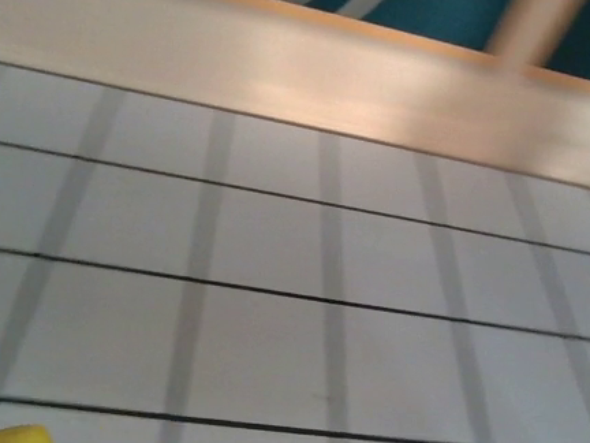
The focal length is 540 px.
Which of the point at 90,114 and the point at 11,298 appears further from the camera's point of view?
the point at 90,114

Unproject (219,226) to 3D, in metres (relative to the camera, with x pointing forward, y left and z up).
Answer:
(0.417, 0.057, -0.004)

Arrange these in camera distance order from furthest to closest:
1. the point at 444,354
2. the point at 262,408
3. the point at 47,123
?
the point at 47,123 > the point at 444,354 > the point at 262,408

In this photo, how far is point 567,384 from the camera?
15.25 inches

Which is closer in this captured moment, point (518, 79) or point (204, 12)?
point (204, 12)

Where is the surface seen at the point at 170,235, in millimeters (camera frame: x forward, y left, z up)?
(400, 91, -11)

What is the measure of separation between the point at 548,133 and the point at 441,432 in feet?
1.095

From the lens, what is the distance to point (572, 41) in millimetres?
464

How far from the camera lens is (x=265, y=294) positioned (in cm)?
38.3

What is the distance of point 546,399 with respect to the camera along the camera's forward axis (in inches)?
14.71

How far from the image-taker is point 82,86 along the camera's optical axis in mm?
492

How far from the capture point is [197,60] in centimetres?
48.3

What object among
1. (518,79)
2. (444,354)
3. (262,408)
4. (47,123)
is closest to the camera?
(262,408)

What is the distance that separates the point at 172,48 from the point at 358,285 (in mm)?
257

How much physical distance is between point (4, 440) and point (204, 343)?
26.7 centimetres

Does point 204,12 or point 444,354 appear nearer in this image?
point 444,354

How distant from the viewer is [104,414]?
0.301 m

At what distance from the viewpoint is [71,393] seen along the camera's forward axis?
1.002ft

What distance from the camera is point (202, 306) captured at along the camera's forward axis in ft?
1.194

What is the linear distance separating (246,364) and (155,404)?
0.061 metres

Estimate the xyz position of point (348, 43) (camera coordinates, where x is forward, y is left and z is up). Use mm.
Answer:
(469, -46, 151)

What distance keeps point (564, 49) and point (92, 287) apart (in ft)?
1.415

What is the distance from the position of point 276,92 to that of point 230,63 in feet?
0.159
